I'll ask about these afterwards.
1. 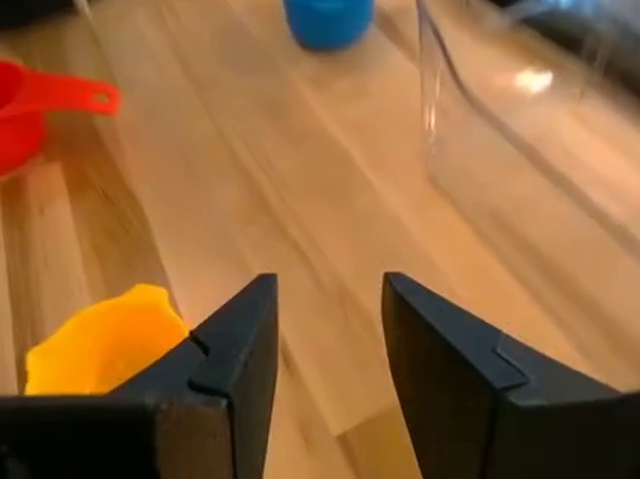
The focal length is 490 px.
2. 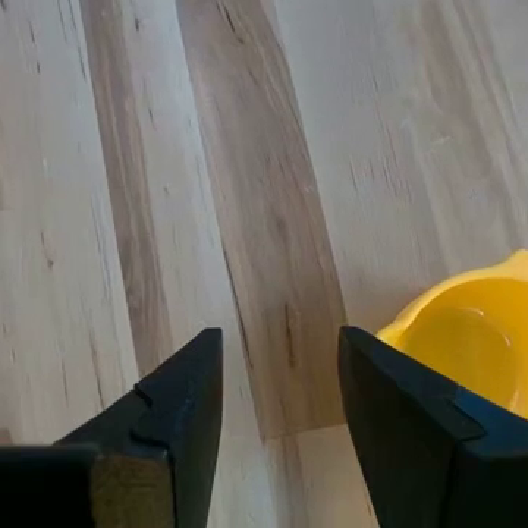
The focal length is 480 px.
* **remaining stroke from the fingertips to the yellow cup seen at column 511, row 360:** 0.065 m
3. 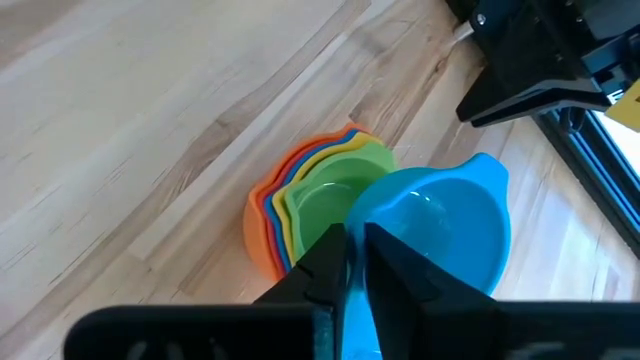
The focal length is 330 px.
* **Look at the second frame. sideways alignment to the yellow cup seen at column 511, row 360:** Right 0.095 m
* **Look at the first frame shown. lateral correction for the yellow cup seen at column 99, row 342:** Left 0.097 m
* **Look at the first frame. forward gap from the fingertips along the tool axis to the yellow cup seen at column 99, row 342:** 0.089 m
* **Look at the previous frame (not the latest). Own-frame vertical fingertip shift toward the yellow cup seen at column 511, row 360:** Down
